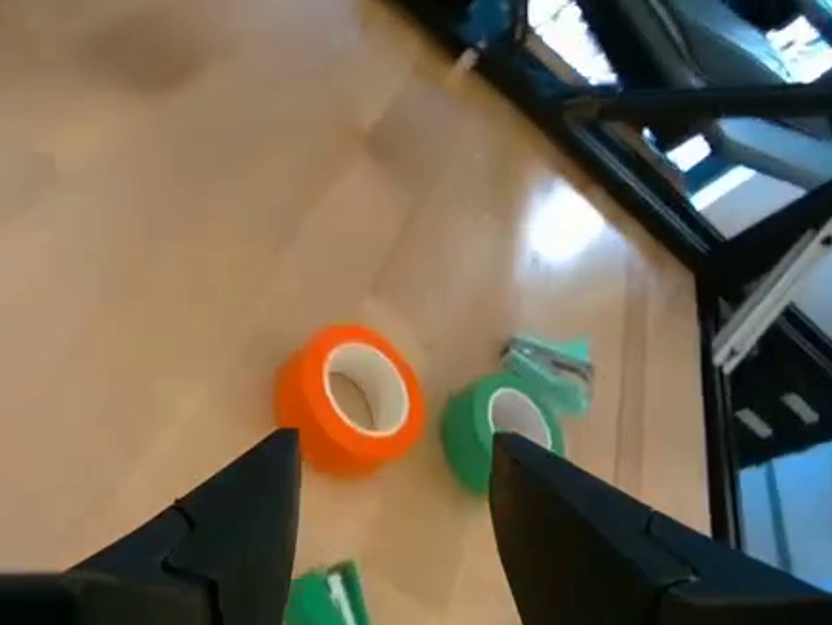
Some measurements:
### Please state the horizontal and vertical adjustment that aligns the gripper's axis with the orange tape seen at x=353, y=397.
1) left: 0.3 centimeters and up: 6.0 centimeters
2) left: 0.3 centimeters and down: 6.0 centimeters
2

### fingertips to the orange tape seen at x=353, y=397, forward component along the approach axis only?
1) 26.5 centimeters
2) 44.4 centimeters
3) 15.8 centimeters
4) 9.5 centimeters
3

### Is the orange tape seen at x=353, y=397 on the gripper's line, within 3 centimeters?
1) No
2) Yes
1

